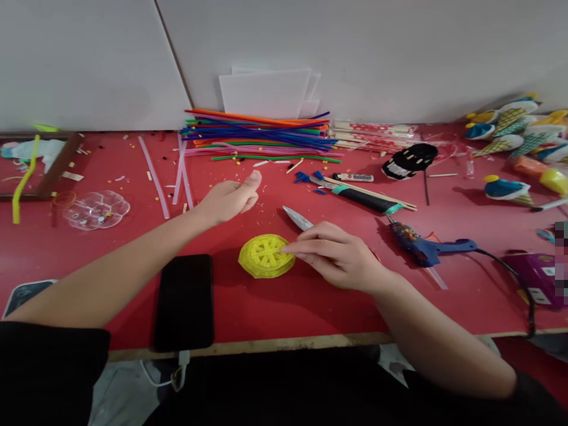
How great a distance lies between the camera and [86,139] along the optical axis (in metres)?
0.38

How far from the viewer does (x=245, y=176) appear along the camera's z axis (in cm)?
38.8

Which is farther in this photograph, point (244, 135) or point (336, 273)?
point (244, 135)

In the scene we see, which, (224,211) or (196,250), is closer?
(224,211)

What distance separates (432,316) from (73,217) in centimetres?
56.9

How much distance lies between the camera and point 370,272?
214 millimetres

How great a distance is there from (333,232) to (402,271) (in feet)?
0.68

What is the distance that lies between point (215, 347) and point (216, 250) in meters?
0.17

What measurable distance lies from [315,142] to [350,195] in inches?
6.85

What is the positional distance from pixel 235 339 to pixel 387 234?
332 millimetres

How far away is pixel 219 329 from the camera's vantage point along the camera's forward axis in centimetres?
24.5

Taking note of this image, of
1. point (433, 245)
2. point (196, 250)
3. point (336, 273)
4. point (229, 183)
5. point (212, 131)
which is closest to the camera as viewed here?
point (336, 273)

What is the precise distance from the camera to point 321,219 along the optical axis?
1.203 feet

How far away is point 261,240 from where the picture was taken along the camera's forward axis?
0.23m

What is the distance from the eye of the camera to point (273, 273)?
0.790 ft

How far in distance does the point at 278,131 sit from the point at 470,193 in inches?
17.58

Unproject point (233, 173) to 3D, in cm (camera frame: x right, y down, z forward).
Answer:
(-10.9, -11.2, 38.8)

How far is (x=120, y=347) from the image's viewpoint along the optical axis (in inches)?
8.51

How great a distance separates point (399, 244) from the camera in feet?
1.17

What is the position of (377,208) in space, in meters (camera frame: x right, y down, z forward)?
(0.177, -0.010, 0.390)

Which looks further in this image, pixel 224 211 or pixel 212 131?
pixel 212 131

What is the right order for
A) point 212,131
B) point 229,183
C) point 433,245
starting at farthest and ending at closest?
point 212,131 > point 433,245 > point 229,183

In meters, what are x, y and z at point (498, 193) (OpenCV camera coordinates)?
(0.431, -0.052, 0.452)
